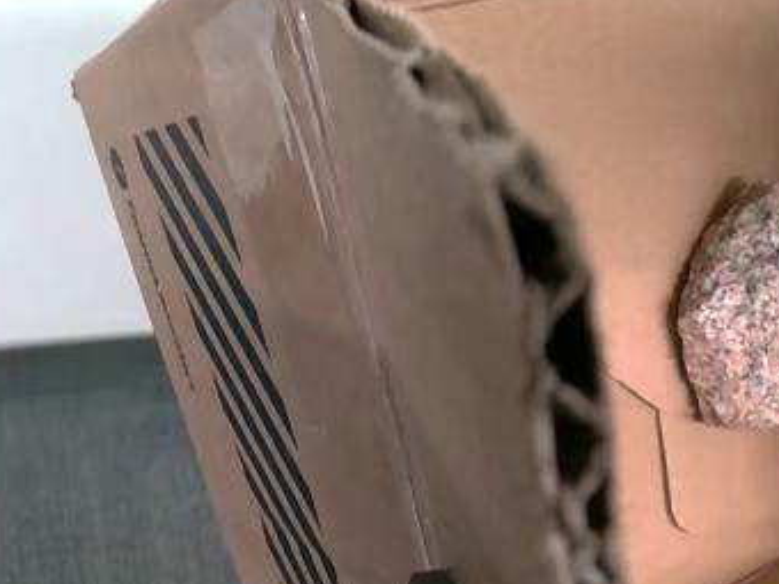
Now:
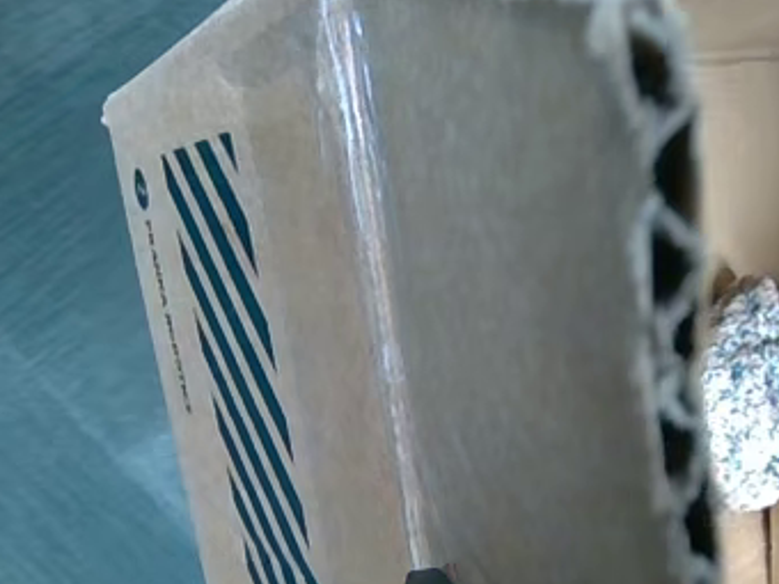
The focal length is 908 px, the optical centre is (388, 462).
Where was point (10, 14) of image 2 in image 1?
out of view
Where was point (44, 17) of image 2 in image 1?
out of view
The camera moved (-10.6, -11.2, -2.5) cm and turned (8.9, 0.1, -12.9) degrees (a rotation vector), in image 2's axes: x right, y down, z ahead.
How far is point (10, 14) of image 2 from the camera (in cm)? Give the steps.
Same point in image 1: out of view, so can't triangulate
Estimated depth ≈ 39.0 cm
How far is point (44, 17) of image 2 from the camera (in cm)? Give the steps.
Same point in image 1: out of view, so can't triangulate
Estimated depth ≈ 39.6 cm
